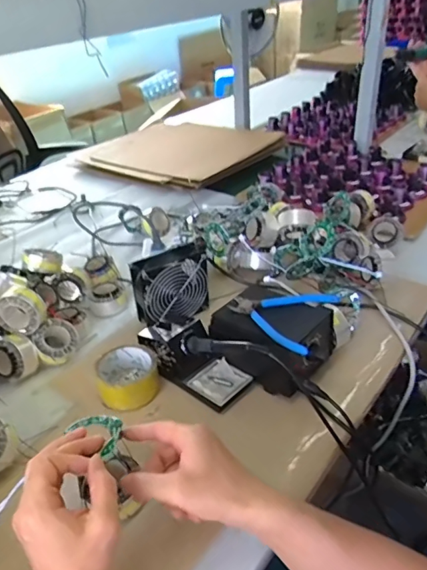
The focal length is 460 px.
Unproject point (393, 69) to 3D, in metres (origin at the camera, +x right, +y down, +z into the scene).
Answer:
(0.780, -0.932, 2.072)

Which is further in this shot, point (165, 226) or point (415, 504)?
point (165, 226)

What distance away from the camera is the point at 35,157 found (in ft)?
7.304

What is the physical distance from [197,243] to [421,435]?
25.63 inches

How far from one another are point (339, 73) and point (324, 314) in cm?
191.6

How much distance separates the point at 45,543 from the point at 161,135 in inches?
60.43

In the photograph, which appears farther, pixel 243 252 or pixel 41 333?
pixel 243 252

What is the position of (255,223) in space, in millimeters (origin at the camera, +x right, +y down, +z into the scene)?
(79, -113, 872)

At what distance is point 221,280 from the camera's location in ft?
2.855

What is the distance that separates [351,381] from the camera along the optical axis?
2.192 feet

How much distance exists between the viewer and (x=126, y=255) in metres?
1.061

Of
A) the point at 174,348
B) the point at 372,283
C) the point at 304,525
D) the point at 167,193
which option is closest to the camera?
the point at 304,525

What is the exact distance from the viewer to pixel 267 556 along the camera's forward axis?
1.476ft

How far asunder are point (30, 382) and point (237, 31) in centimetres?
128.0

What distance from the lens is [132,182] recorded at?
1.355 m

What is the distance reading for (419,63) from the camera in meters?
1.340

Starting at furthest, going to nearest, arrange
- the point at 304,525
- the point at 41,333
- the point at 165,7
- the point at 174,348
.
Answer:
the point at 165,7
the point at 41,333
the point at 174,348
the point at 304,525

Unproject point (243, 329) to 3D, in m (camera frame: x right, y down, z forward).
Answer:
(0.040, 0.061, 0.631)

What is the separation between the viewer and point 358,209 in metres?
0.992

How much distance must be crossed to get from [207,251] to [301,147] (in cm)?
88.1

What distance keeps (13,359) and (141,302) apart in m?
0.208

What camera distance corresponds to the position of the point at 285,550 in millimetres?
411

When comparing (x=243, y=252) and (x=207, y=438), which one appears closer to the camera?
(x=207, y=438)
